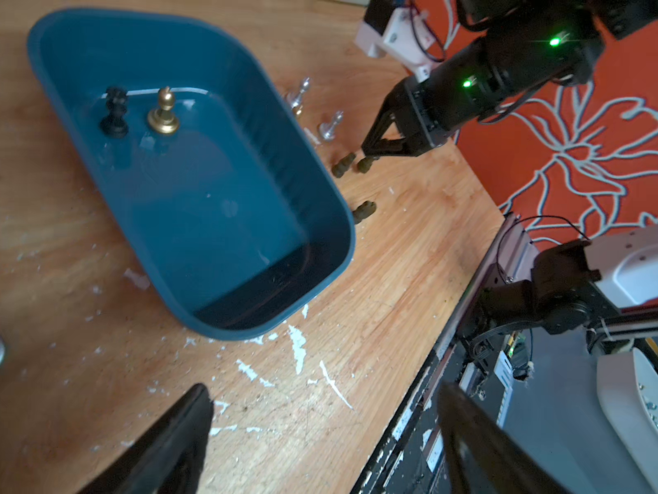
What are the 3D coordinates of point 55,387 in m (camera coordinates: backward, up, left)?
(-0.162, -0.078, 0.163)

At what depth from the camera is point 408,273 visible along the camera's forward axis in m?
0.38

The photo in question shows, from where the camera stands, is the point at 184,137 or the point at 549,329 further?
the point at 549,329

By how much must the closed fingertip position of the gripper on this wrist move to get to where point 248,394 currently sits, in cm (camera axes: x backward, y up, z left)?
(-12.2, -6.0, 6.1)

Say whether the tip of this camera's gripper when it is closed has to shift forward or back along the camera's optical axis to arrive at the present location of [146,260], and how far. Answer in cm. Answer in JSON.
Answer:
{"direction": "forward", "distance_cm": 5.5}

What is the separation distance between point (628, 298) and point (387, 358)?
0.27 meters

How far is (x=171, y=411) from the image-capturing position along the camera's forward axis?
77mm

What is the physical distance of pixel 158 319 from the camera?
202 mm

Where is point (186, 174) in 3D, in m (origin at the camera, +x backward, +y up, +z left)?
(-0.248, 0.063, 0.131)

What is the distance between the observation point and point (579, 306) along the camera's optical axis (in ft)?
1.10

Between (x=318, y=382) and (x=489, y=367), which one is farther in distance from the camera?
(x=489, y=367)

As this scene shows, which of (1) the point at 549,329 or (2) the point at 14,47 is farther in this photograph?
(1) the point at 549,329

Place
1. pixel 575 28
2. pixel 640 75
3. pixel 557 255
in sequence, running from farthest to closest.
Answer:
pixel 640 75
pixel 557 255
pixel 575 28

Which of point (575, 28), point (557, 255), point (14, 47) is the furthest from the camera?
point (557, 255)

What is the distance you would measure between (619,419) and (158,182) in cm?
80.2

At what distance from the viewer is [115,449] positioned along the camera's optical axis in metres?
0.17

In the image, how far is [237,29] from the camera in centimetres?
35.8

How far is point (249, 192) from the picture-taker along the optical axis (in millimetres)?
278

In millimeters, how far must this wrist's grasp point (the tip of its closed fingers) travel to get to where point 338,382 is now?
183

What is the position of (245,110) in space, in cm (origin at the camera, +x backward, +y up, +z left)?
(-28.5, 13.4, 8.9)

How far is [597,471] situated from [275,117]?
2.222 ft

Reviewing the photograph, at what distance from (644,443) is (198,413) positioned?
2.563ft

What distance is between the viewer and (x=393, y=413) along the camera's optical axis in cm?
28.6

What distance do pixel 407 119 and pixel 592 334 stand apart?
2.165 feet

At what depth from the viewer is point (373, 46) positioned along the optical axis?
0.912 ft

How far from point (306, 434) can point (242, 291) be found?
0.403ft

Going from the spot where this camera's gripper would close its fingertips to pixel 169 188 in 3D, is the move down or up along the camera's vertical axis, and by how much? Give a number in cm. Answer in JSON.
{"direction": "up", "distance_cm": 9.6}
